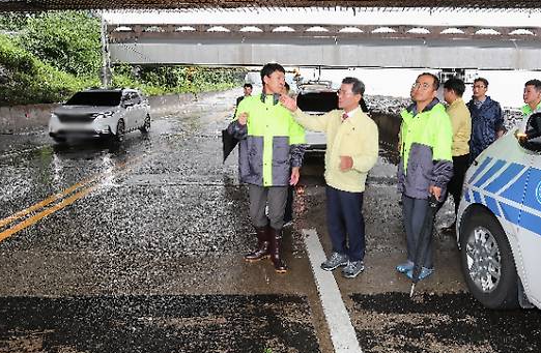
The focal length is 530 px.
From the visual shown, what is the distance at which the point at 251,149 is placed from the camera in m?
5.15

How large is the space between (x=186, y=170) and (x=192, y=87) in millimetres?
51819

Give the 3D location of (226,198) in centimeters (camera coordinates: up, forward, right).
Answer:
(-35, 858, -71)

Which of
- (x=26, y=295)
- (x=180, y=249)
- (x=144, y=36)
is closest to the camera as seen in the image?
(x=26, y=295)

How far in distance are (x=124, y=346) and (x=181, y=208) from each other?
411 cm

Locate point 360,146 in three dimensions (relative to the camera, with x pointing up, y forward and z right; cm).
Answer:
(27, 474, 80)

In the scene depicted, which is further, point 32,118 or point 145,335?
point 32,118

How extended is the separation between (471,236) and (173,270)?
284 cm

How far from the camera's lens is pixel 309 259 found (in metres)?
5.68

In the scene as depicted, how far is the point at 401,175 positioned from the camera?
5013 millimetres

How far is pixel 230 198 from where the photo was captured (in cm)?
858

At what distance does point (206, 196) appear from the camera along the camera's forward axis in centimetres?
870

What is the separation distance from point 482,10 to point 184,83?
45544 millimetres

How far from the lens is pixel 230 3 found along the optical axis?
648 inches

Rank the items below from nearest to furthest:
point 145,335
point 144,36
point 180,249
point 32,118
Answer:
point 145,335 < point 180,249 < point 32,118 < point 144,36

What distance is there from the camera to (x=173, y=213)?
7532 mm

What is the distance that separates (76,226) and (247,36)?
3277 cm

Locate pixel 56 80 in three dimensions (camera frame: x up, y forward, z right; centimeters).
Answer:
(604, 3357, -1339)

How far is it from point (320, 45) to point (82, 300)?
34653 mm

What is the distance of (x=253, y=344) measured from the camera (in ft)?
12.6

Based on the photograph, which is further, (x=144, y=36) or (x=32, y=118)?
(x=144, y=36)

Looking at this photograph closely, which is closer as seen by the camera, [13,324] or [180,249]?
[13,324]

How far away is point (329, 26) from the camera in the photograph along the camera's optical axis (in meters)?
38.4
